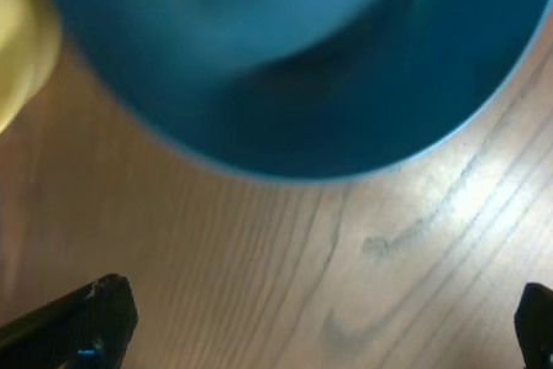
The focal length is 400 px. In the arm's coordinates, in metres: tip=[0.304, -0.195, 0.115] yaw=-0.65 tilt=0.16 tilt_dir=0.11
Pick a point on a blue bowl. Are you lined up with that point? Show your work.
Blue bowl: at (321, 116)
Going straight down, the gripper lands at: (293, 156)
Gap right in the picture: about 0.013 m
Gap up in the picture: about 0.025 m
Picture right, in the arm's axes = (cos(yaw), sin(yaw)) = (cos(-0.65), sin(-0.65)) = (0.796, -0.605)
Picture up, in the arm's axes = (-sin(yaw), cos(yaw)) = (0.605, 0.796)
Move = gap right * picture right + gap up * picture up = 0.013 * (0.796, -0.605) + 0.025 * (0.605, 0.796) = (0.025, 0.012) m
New position = tip + move = (0.304, -0.195) + (0.025, 0.012) = (0.329, -0.183) m
Distance to move = sqrt(0.025^2 + 0.012^2) = 0.028 m
Lined up (within 0.02 m)? 0.028 >= 0.02, so no
